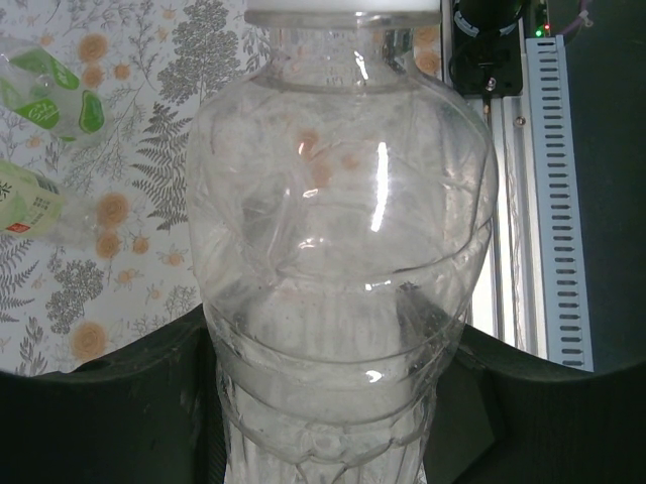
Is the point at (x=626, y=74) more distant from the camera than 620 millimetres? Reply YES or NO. NO
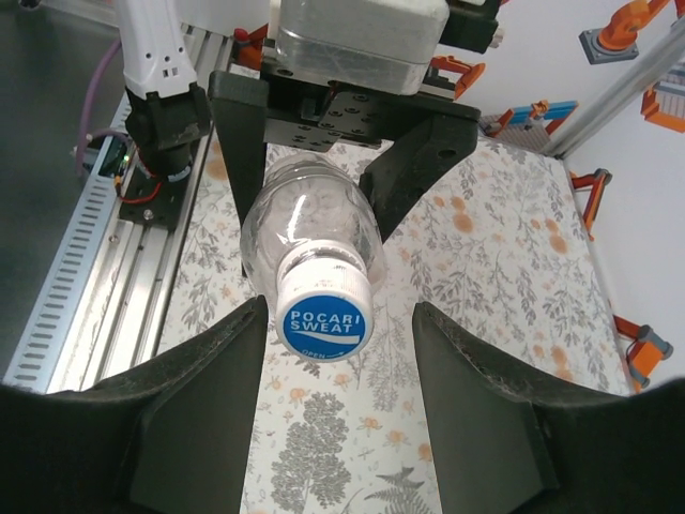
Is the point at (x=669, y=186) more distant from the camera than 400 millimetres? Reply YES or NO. YES
